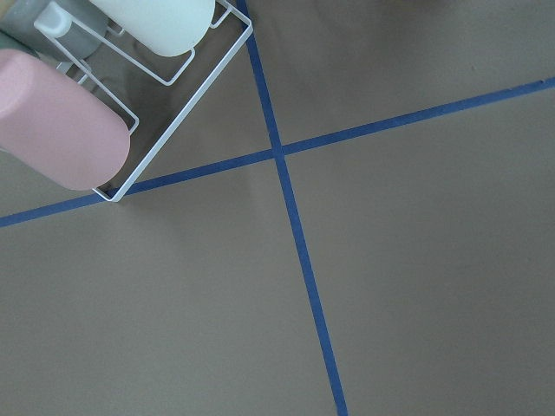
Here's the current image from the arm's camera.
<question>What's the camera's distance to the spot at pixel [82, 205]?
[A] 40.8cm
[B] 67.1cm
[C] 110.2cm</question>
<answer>A</answer>
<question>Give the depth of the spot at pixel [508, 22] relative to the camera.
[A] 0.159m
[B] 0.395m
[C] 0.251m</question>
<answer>B</answer>
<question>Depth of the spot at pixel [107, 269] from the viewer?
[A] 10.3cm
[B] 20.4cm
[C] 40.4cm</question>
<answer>C</answer>
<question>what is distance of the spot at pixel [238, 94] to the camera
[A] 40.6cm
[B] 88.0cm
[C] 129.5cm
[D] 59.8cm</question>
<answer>A</answer>
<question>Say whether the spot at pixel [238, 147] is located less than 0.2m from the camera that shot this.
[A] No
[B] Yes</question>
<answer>A</answer>
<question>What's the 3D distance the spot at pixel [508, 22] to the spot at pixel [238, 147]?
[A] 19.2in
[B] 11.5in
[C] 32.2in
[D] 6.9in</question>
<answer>B</answer>
